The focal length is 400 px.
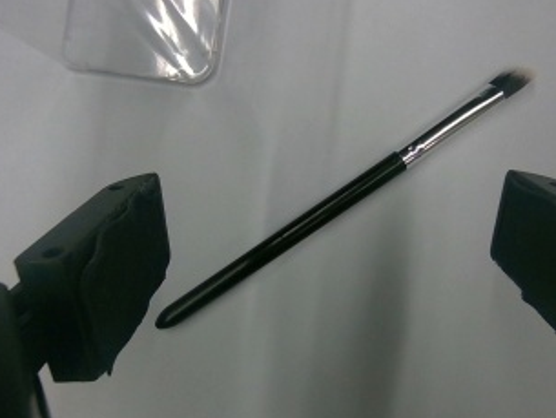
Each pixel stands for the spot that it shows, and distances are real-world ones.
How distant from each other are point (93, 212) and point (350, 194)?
8.4 cm

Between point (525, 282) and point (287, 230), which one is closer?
point (525, 282)

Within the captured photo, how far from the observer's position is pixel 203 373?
5.77 inches

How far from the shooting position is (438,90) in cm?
13.8

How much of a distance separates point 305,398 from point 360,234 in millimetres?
62

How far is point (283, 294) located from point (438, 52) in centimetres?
10.4

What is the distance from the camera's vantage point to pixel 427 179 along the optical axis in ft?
0.453

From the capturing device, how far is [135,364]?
150mm

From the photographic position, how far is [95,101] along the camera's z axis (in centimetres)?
15.2

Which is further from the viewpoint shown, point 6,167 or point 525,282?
point 6,167

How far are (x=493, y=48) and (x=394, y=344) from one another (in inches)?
4.38

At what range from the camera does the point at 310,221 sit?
0.140 m

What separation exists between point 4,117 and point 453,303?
181 mm

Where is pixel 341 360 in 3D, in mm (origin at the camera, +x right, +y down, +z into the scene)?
(23, 54, 141)

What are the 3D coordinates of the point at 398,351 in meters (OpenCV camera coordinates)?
(0.043, 0.051, 0.138)

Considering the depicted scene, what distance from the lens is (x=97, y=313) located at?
7.3 cm

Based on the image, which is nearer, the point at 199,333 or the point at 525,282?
the point at 525,282

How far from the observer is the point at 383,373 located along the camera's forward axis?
139 millimetres

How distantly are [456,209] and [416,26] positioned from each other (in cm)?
6.7

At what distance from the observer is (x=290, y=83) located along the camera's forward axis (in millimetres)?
144

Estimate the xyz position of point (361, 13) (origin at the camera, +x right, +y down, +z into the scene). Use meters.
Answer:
(0.031, -0.071, 0.141)
